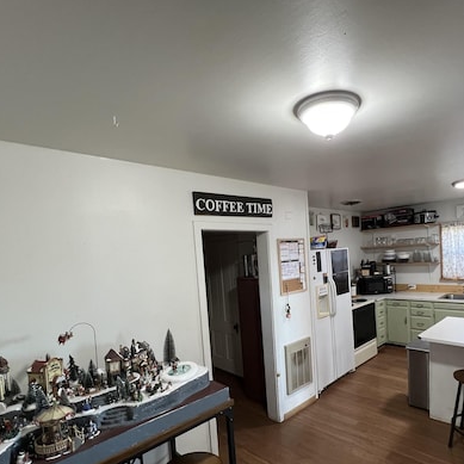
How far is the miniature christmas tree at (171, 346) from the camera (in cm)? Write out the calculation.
Opposite edges: (167, 329), (172, 363)
Actual size ≈ 21.4 cm
Apparent size = sqrt((172 - 167)^2 + (363 - 329)^2) = 34 px
Focal length ≈ 300 px
Distance = focal length * actual size / apparent size = 300 * 21.4 / 34 = 188.8 cm
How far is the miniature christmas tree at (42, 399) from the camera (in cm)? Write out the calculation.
Opposite edges: (35, 384), (41, 411)
Actual size ≈ 12.8 cm
Apparent size = sqrt((41 - 35)^2 + (411 - 384)^2) = 28 px
Distance = focal length * actual size / apparent size = 300 * 12.8 / 28 = 137.1 cm
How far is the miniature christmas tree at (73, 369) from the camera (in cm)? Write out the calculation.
Opposite edges: (71, 355), (73, 382)
Actual size ≈ 14.6 cm
Apparent size = sqrt((73 - 71)^2 + (382 - 355)^2) = 27 px
Distance = focal length * actual size / apparent size = 300 * 14.6 / 27 = 162.2 cm
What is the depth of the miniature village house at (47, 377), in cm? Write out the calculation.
Opposite edges: (46, 356), (46, 395)
Actual size ≈ 18.8 cm
Apparent size = 395 - 356 = 39 px
Distance = focal length * actual size / apparent size = 300 * 18.8 / 39 = 144.6 cm
